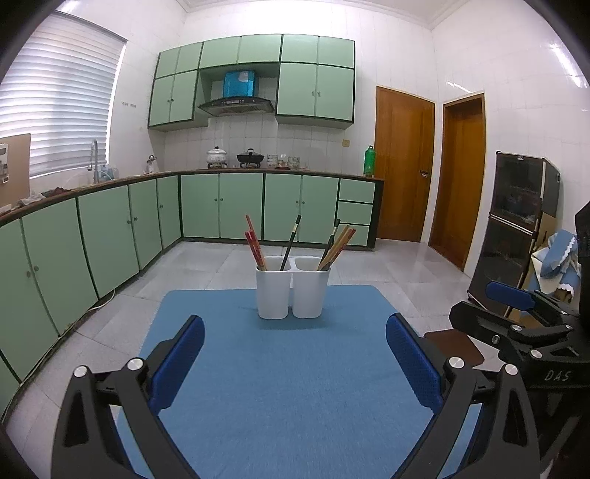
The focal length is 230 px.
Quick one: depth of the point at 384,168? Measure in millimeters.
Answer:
2524
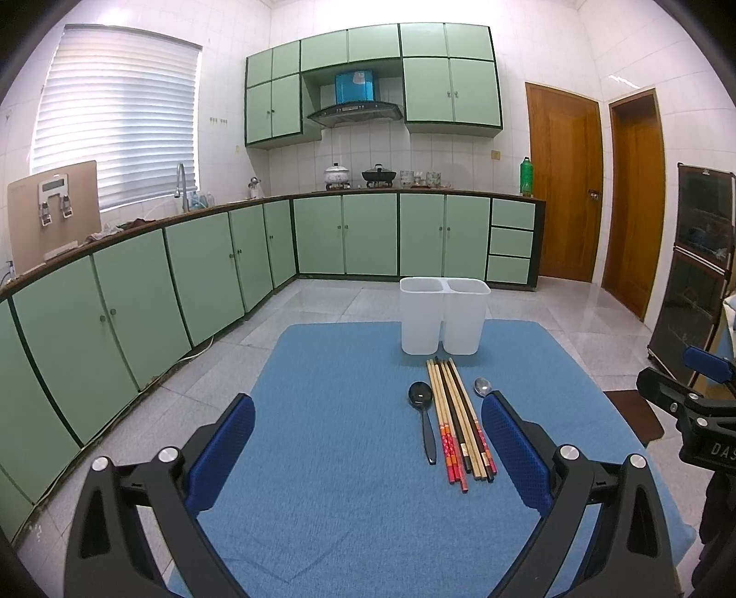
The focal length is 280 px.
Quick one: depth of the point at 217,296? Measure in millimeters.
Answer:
1509
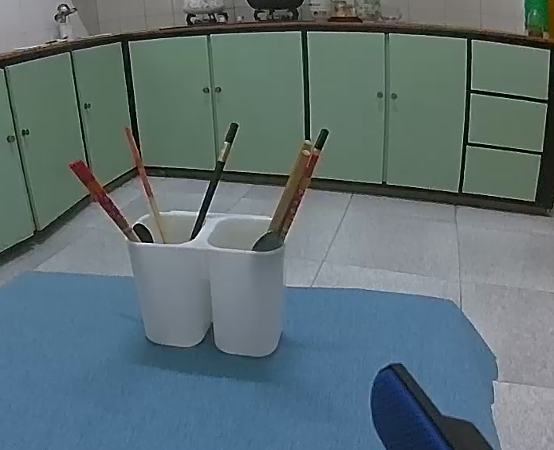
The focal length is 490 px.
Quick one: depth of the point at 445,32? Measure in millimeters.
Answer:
1867
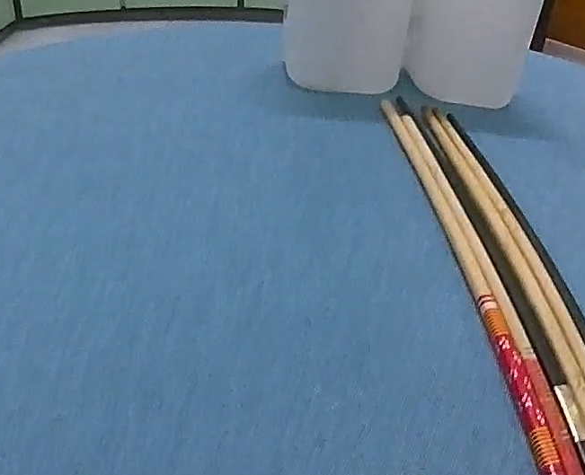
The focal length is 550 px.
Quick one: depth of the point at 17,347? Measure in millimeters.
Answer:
151
